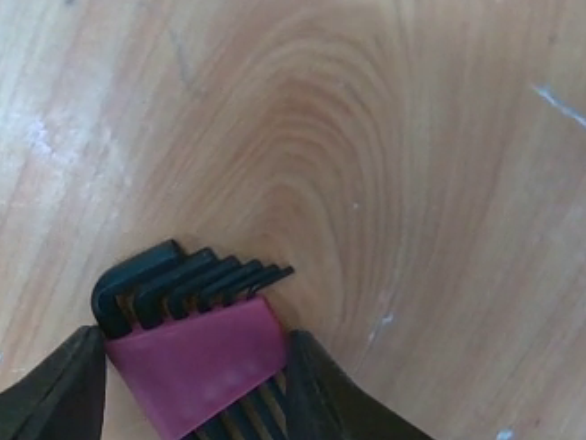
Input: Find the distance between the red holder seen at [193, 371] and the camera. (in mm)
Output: 143 millimeters.
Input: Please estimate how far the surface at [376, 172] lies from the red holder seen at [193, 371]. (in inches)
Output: 2.2 inches.
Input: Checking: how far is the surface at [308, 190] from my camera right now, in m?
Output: 0.140 meters.
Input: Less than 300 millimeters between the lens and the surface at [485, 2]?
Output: Yes.
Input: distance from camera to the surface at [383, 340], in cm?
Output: 15.0 centimeters.
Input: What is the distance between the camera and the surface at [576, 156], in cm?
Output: 13.8 centimeters.
